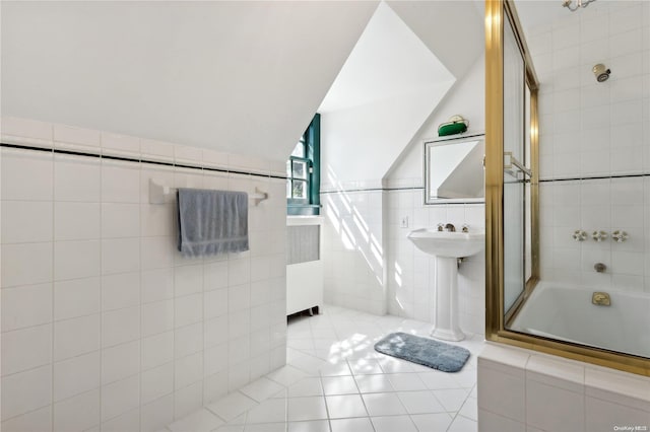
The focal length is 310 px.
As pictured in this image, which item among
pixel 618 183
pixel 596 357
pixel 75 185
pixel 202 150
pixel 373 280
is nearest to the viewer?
pixel 596 357

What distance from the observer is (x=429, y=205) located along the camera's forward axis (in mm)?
3027

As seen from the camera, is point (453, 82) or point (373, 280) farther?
point (373, 280)

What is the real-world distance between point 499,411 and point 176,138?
6.11 ft

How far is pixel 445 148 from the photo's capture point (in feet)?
9.64

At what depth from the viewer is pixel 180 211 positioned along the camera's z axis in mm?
1573

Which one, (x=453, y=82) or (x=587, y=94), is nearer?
(x=587, y=94)

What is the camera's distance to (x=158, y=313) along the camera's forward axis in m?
1.56

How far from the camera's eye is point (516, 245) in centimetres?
165

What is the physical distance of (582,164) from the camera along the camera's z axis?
87.0 inches

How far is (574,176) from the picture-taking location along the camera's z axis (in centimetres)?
224

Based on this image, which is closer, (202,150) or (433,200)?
(202,150)

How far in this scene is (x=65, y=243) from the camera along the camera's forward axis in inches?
49.6

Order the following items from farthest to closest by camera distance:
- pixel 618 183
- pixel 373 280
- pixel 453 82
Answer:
pixel 373 280 → pixel 453 82 → pixel 618 183

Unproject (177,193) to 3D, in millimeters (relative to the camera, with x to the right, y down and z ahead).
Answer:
(-756, -117, 1583)

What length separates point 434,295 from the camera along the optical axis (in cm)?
298

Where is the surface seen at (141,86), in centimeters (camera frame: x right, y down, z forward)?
(-79, -56, 134)

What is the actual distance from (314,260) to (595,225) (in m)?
2.34

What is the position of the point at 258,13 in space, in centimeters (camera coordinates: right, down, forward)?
(-30, -92, 141)

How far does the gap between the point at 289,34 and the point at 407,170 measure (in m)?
1.98

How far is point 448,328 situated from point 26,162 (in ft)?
9.55

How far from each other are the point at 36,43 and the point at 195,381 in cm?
165

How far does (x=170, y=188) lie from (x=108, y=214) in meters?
0.30
